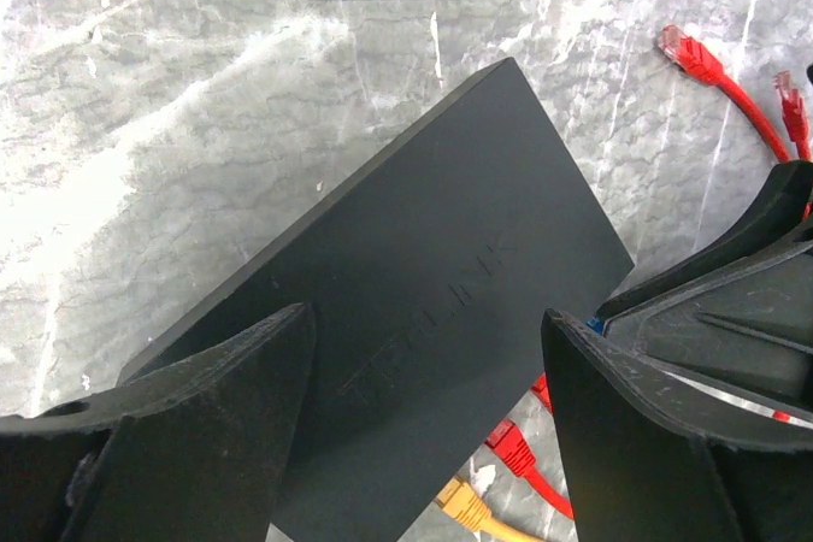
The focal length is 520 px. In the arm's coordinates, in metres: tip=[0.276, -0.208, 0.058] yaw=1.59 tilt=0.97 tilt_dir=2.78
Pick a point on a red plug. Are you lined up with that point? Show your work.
Red plug: at (506, 442)
Spot straight below the gripper: (399, 310)
Offset right in the image ≈ 0.059 m
Offset up in the image ≈ -0.060 m
Image right, in the arm's axes = (cos(yaw), sin(yaw)) = (cos(1.59), sin(1.59)) = (-0.019, 1.000)
Image up, in the arm's axes = (-sin(yaw), cos(yaw)) = (-1.000, -0.019)
Move = offset right × image right + offset up × image up = 0.059 × (-0.019, 1.000) + (-0.060) × (-1.000, -0.019) = (0.059, 0.060) m
New position = tip + move = (0.276, -0.208) + (0.059, 0.060) = (0.335, -0.148) m
Distance to move = √(0.059² + 0.060²) = 0.084 m
Lined up (within 0.02 m)? 0.084 ≥ 0.02, so no
